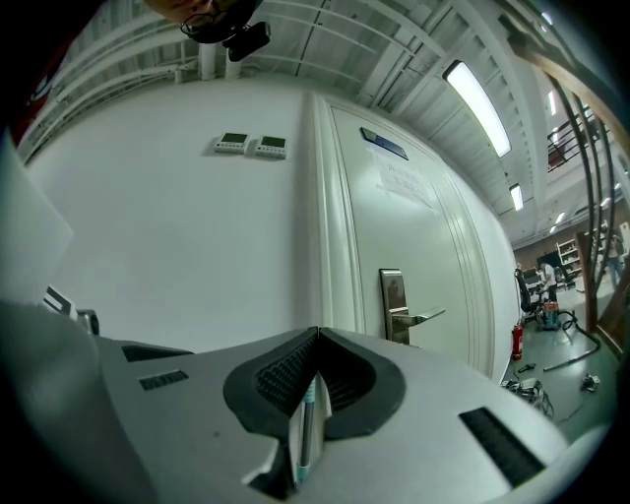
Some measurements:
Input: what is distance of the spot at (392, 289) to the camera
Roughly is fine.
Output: 34 cm
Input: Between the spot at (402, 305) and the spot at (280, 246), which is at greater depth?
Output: the spot at (402, 305)
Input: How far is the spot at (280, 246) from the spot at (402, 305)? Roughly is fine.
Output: 33 cm
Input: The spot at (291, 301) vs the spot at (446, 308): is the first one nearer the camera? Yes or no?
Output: yes
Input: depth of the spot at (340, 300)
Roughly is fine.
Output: 29 cm
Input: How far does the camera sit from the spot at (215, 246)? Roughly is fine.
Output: 25 cm
